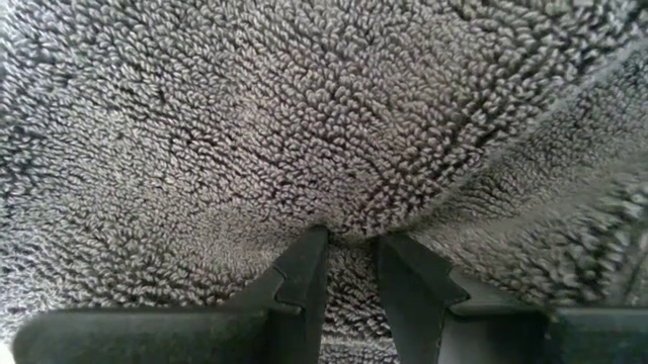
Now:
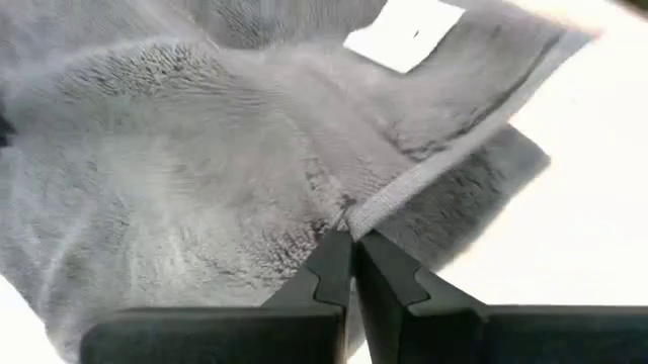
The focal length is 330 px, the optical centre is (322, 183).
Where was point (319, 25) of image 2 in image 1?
out of view
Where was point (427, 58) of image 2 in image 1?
out of view
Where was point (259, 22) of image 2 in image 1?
out of view
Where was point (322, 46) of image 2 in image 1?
out of view
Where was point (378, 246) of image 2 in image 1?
on the gripper
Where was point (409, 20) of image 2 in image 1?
out of view
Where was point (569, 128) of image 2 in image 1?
out of view
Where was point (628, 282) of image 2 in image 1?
out of view
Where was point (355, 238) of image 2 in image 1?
on the gripper
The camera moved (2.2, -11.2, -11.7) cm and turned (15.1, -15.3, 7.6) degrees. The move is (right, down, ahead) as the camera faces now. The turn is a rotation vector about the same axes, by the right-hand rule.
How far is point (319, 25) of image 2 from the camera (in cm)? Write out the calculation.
Same point in image 1: out of view, so can't triangulate
Depth: about 20.9 cm
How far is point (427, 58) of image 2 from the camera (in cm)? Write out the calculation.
Same point in image 1: out of view, so can't triangulate
Depth: about 18.4 cm
